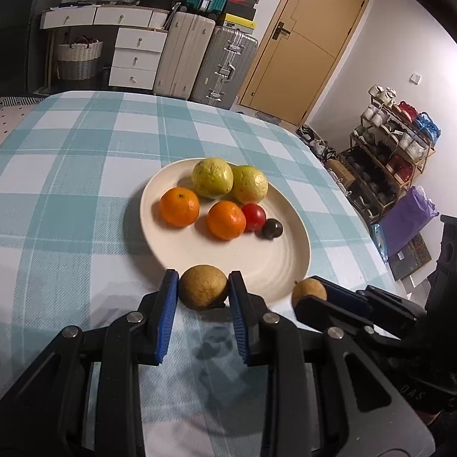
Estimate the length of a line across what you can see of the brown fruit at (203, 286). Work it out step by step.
Real size ≈ 2.6 cm
Edges: (202, 310), (204, 264)
Size in pixels = sqrt((204 - 202)^2 + (310 - 264)^2) = 46 px
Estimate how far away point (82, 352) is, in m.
0.060
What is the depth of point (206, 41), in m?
1.141
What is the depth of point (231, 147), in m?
0.381
